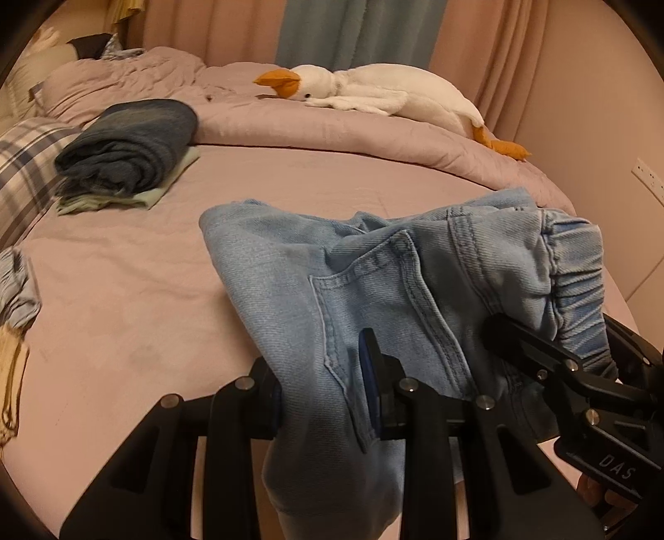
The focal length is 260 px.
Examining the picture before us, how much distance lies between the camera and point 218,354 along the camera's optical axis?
6.42 inches

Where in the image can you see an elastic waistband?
(579, 284)

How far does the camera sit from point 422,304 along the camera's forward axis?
127 mm

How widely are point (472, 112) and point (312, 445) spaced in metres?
0.793

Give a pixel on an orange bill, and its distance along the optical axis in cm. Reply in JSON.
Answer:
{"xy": [281, 82], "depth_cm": 48.8}

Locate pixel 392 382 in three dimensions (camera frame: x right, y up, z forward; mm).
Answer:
(22, -40, 85)

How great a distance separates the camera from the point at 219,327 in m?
0.178

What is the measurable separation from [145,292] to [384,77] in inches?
27.85

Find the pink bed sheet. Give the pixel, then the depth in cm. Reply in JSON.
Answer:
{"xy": [124, 299], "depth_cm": 16.8}

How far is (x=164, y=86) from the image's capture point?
0.486 metres

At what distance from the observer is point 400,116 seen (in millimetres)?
545

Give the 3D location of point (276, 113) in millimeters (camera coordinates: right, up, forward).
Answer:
(-105, 289, 397)

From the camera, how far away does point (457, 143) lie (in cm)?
48.2

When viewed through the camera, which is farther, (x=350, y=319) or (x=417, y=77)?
(x=417, y=77)

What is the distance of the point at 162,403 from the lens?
0.063 meters

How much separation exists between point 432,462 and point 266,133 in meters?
0.471

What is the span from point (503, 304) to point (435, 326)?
0.040 metres

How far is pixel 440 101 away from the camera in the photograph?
521 millimetres

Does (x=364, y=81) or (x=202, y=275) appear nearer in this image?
(x=202, y=275)

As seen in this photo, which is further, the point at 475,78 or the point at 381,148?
the point at 475,78
